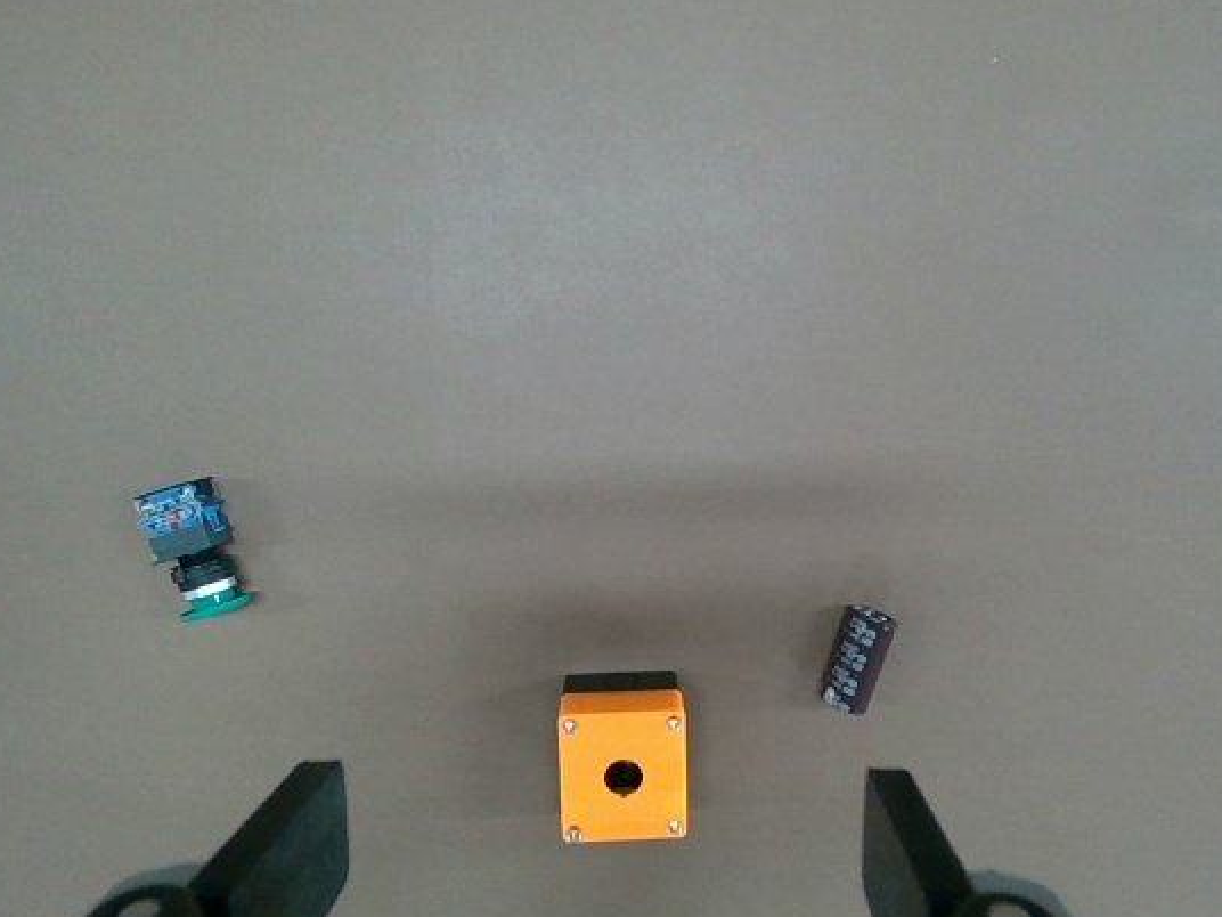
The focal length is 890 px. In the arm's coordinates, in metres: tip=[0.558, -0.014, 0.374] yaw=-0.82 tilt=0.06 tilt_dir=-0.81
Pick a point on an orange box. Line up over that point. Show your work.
Orange box: at (621, 765)
Spot straight below the gripper: (612, 496)
Offset right in the picture ≈ 0.002 m
Offset up in the picture ≈ -0.150 m
Picture right, in the arm's axes = (cos(yaw), sin(yaw)) = (cos(-0.82), sin(-0.82)) = (0.682, -0.731)
Picture up, in the arm's axes = (-sin(yaw), cos(yaw)) = (0.731, 0.682)
Move = offset right * picture right + offset up * picture up = 0.002 * (0.682, -0.731) + (-0.150) * (0.731, 0.682) = (-0.108, -0.104) m
Goal = tip + move = (0.558, -0.014) + (-0.108, -0.104) = (0.450, -0.118) m
Length of the move = sqrt((-0.108)^2 + (-0.104)^2) = 0.150 m
Lined up already (within 0.02 m)? 0.150 >= 0.02, so no
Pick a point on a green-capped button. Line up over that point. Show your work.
Green-capped button: at (188, 560)
Spot straight below the gripper: (612, 496)
Offset right in the picture ≈ -0.243 m
Offset up in the picture ≈ -0.029 m
Picture right, in the arm's axes = (cos(yaw), sin(yaw)) = (cos(-0.82), sin(-0.82)) = (0.682, -0.731)
Picture up, in the arm's axes = (-sin(yaw), cos(yaw)) = (0.731, 0.682)
Move = offset right * picture right + offset up * picture up = -0.243 * (0.682, -0.731) + (-0.029) * (0.731, 0.682) = (-0.187, 0.158) m
Goal = tip + move = (0.558, -0.014) + (-0.187, 0.158) = (0.371, 0.144) m
Length of the move = sqrt((-0.187)^2 + 0.158^2) = 0.245 m
Lined up already (within 0.02 m)? 0.245 >= 0.02, so no
